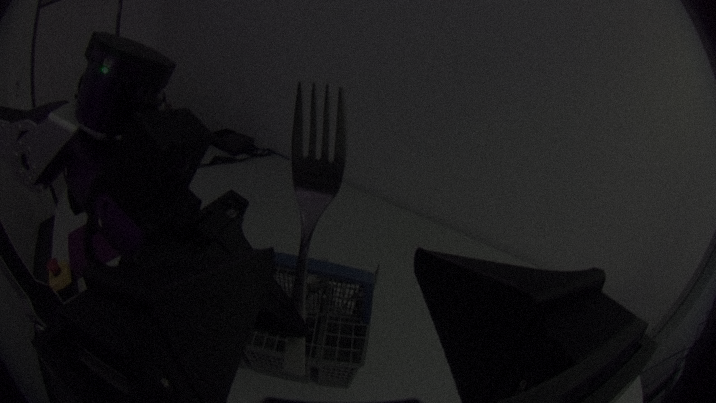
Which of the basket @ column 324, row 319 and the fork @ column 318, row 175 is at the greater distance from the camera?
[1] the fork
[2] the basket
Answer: 2
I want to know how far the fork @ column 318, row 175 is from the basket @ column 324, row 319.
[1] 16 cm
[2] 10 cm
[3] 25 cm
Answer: 3
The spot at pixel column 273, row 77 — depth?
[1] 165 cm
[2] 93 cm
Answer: 2
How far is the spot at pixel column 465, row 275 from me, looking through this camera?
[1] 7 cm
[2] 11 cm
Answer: 1
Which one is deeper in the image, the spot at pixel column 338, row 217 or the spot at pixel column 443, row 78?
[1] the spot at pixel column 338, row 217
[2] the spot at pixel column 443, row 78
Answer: 1
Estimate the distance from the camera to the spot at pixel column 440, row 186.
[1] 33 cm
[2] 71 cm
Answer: 2
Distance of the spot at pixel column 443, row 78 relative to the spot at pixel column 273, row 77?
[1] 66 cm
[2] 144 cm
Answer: 1
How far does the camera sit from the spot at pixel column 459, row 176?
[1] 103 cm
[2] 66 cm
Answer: 2
